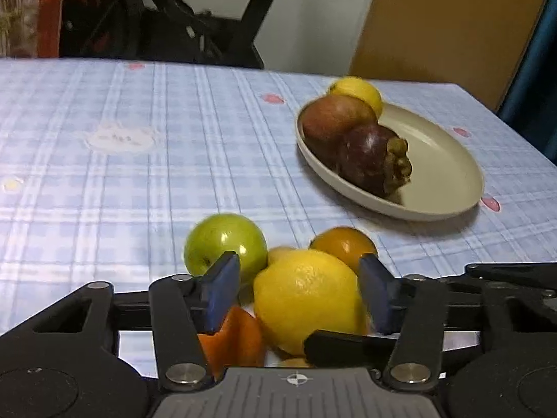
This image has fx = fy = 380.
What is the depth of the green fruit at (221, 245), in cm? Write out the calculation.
Actual size ≈ 4.4 cm
Edges: (186, 239), (266, 253)
Size in the image = √((266 − 186)² + (253 − 239)²) = 81 px
Depth = focal length × actual size ÷ size in the image = 380 × 4.4 ÷ 81 = 20.6 cm
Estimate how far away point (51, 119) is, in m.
0.297
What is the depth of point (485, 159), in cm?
43.8
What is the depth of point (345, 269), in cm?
18.1
